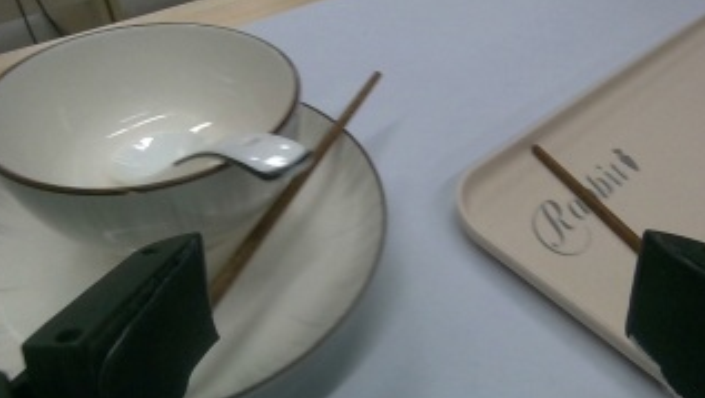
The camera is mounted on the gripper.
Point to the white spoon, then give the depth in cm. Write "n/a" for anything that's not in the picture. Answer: column 265, row 152, 14.3 cm
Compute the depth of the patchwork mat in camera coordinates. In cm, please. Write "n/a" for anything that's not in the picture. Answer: n/a
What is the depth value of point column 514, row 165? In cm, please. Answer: 27.3 cm
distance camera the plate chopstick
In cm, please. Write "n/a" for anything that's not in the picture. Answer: 19.8 cm
